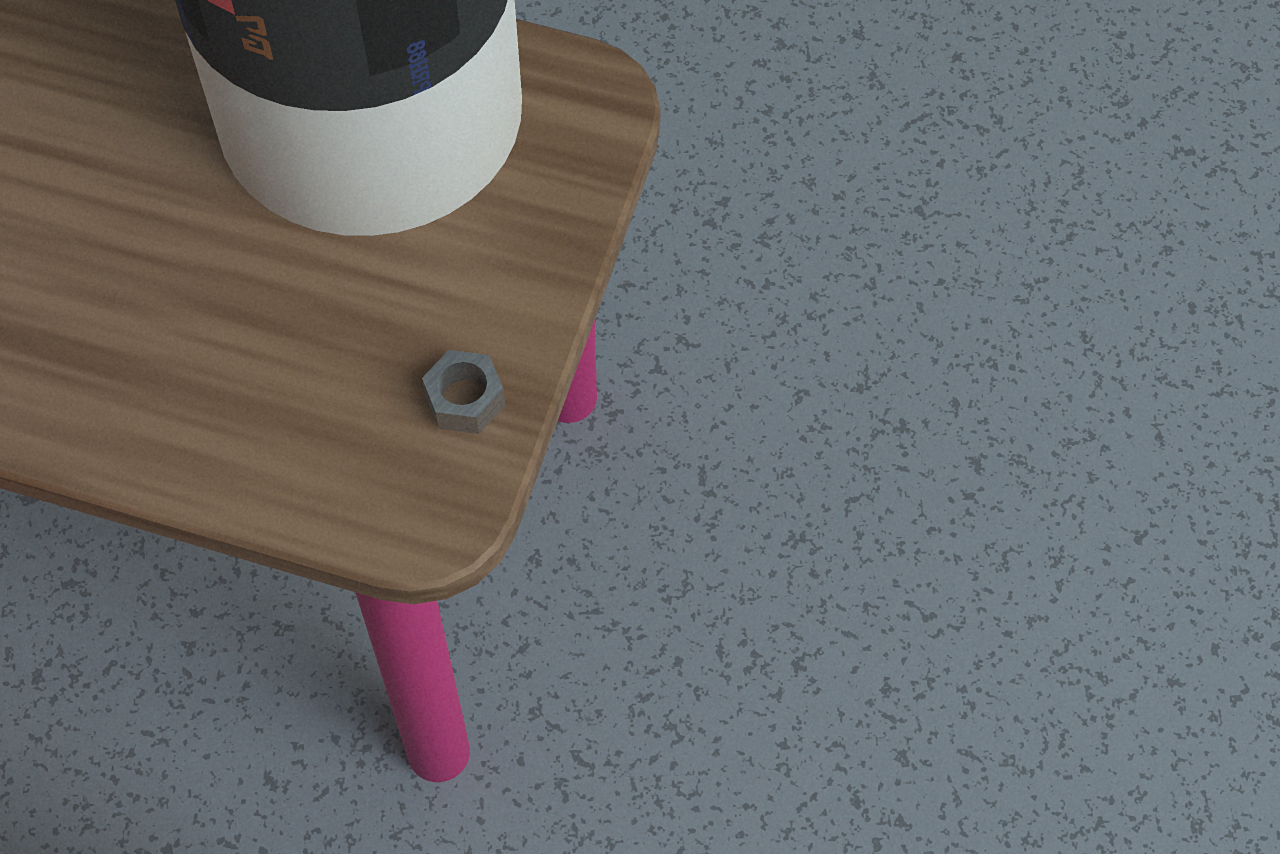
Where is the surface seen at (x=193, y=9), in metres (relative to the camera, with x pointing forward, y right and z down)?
(0.334, -0.075, -0.070)

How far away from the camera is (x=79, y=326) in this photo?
37.0 centimetres

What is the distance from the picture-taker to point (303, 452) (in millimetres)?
358

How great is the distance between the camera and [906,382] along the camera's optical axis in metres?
0.521

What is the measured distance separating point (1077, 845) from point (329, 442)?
0.213 meters

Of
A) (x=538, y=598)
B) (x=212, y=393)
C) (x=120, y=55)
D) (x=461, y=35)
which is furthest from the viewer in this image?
(x=538, y=598)

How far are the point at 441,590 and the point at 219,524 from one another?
0.041 meters

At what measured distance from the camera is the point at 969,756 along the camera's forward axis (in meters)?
0.475

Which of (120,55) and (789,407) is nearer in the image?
(120,55)

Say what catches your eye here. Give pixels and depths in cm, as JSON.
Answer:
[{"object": "nut", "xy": [459, 371], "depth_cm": 36.2}]

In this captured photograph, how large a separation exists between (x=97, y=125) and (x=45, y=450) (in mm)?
71

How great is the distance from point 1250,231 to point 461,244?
0.259 metres

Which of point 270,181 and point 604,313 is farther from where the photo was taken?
point 604,313

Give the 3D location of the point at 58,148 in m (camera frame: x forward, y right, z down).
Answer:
(0.388, -0.113, -0.054)

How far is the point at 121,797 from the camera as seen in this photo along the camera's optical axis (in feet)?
1.538

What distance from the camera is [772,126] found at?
1.828 feet

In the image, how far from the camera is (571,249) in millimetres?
378

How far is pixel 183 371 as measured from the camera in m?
0.366
